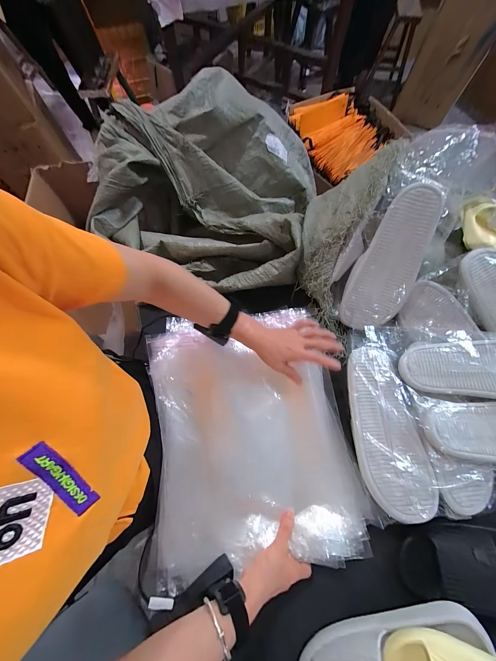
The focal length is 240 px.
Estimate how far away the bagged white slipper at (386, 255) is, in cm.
47.7
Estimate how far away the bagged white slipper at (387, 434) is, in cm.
42.7
